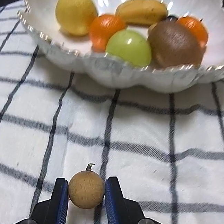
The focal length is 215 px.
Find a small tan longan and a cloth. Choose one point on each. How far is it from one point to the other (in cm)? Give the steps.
Small tan longan: at (86, 189), depth: about 11.2 cm
Cloth: at (186, 138), depth: about 18.4 cm
Difference across the image: about 9.6 cm
Depth difference = 18.4 - 11.2 = 7.2 cm
Distance = sqrt(difference across the image^2 + depth difference^2) = sqrt(9.6^2 + 7.2^2) = 12.0 cm
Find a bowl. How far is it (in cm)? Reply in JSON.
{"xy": [152, 80], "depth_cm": 16.2}
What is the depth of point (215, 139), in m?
0.181
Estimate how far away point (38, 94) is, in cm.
22.5
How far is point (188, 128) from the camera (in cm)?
19.0
